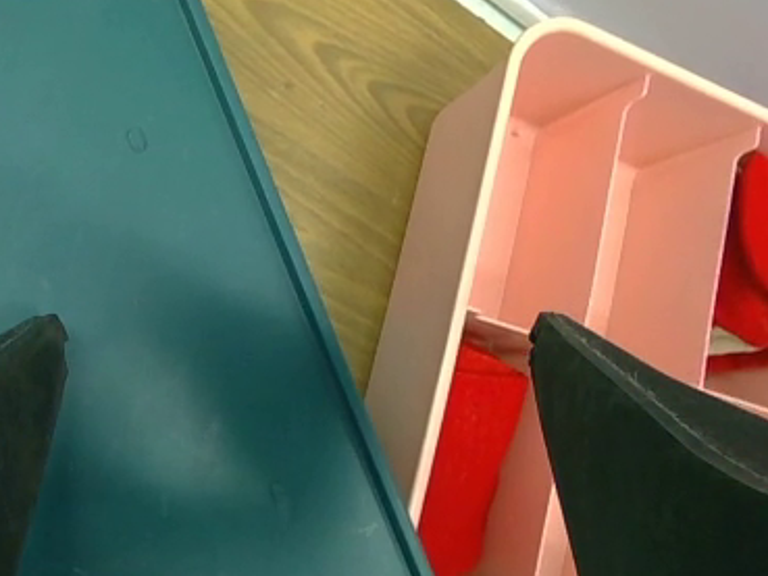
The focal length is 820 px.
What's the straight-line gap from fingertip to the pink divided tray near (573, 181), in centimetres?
approx. 23.2 cm

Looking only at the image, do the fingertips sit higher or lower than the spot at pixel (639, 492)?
higher

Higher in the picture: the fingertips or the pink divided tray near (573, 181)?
the pink divided tray near (573, 181)

